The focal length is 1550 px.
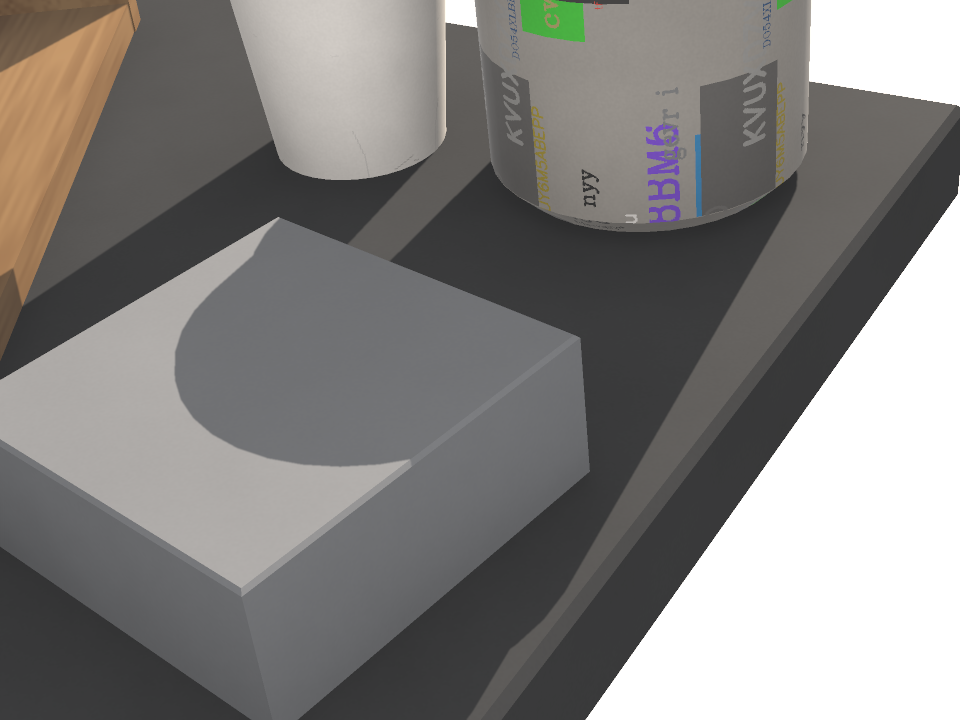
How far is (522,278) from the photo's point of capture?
36.7 cm

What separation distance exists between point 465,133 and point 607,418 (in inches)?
5.43

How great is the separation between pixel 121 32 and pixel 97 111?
0.048 m

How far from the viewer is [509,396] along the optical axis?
0.905 feet

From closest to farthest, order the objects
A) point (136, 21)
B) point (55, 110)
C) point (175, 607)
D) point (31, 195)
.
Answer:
1. point (175, 607)
2. point (31, 195)
3. point (55, 110)
4. point (136, 21)

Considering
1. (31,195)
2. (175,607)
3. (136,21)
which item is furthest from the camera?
(136,21)

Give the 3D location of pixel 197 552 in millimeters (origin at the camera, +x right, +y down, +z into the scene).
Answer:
(-45, 31, 247)

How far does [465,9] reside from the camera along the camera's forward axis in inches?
108.11

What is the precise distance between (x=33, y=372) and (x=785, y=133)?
186 mm

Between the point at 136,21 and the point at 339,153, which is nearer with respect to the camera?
the point at 339,153

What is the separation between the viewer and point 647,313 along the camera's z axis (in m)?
0.350

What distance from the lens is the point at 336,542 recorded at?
252 mm

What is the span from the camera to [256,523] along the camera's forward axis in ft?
0.825

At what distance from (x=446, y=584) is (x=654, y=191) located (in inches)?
4.98

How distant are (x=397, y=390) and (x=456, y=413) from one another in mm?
13

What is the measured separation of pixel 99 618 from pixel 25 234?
5.35 inches

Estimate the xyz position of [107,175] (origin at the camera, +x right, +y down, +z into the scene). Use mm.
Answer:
(-104, -51, 432)

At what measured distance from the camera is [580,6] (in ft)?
1.125

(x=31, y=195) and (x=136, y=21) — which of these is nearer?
(x=31, y=195)

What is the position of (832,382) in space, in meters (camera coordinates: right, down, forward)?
(0.399, 0.025, 1.757)

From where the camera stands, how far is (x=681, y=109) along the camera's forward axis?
0.354 meters

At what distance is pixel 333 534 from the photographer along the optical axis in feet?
0.823

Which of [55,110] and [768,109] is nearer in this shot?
[768,109]
